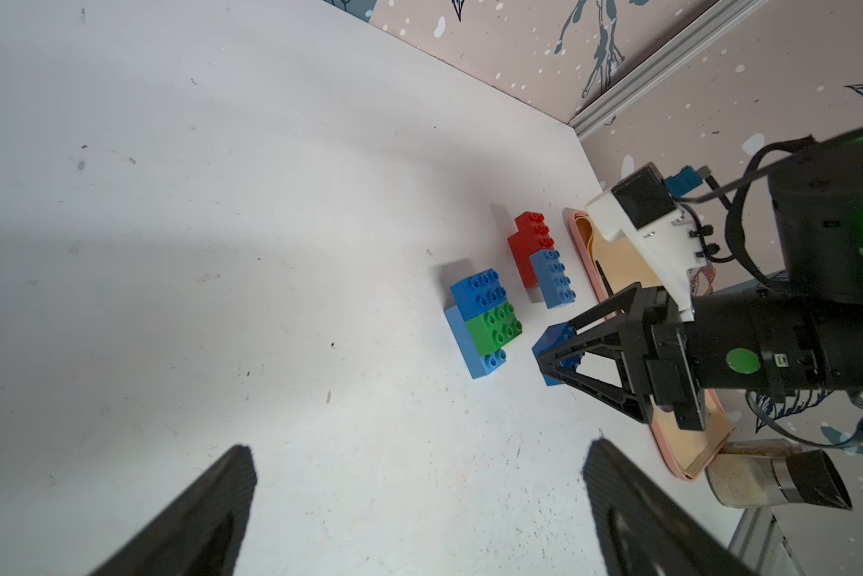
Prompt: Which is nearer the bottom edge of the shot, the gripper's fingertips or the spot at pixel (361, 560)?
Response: the spot at pixel (361, 560)

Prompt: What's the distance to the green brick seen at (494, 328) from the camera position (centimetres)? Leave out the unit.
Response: 32

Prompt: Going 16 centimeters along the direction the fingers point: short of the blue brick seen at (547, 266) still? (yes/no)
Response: yes

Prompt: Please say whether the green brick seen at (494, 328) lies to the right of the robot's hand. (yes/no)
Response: yes

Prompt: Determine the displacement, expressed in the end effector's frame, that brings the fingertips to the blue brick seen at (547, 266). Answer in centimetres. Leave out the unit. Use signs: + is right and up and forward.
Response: (15, -11, 30)

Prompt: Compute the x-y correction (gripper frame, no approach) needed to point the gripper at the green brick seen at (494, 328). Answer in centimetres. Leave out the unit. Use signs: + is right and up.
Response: (7, -11)

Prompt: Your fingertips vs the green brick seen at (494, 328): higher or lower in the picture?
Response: lower

